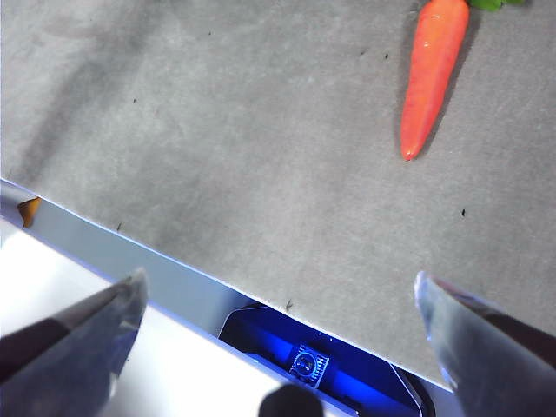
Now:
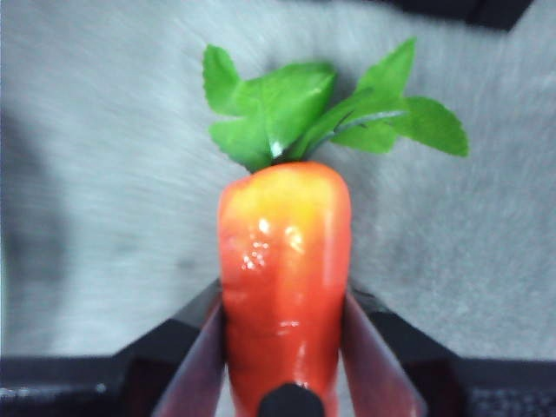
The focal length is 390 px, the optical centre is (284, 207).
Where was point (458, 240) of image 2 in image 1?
[506, 40]
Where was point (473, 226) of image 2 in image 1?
[514, 34]
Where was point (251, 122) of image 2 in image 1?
out of view
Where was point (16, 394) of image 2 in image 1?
on the gripper
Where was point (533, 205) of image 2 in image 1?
[544, 24]
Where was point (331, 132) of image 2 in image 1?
out of view
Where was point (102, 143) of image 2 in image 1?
[347, 17]
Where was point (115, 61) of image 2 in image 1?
out of view
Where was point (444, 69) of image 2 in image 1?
out of view
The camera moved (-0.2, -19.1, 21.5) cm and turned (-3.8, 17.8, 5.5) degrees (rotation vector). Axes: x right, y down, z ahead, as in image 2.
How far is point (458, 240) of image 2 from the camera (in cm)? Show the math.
In image 1: (506, 40)
Lens distortion: small
With the camera's turn undone = (506, 40) rotated by (3.8, -17.8, -5.5) degrees = (354, 15)
Parallax in y = 15 − 240 = -225 px
Pixels from centre = 15 − 207 = -192 px
Depth = (focal length × move down − pixels from centre × move ahead) ÷ parallax = (390 × (-19.1) − (-192) × 21.5) ÷ (-225) = (-7449 − (-4128)) ÷ (-225) = -3321 ÷ (-225) = 14.8 cm
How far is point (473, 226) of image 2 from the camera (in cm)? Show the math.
In image 1: (514, 34)
Lens distortion: small
With the camera's turn undone = (514, 34) rotated by (3.8, -17.8, -5.5) degrees = (360, 10)
Parallax in y = 10 − 226 = -216 px
Pixels from centre = 10 − 207 = -197 px
Depth = (focal length × move down − pixels from centre × move ahead) ÷ parallax = (390 × (-19.1) − (-197) × 21.5) ÷ (-216) = (-7449 − (-4235.5)) ÷ (-216) = -3213.5 ÷ (-216) = 14.9 cm
